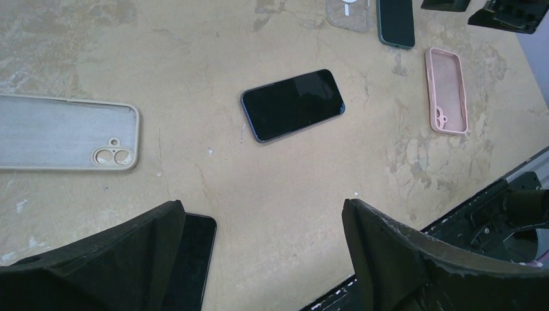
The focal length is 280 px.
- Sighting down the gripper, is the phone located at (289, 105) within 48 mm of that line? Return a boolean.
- false
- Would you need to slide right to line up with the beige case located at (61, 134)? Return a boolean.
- false
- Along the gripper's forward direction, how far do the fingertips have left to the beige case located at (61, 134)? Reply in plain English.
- Around 133 mm to go.
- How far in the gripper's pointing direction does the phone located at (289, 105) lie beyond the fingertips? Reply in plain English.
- Estimated 225 mm.
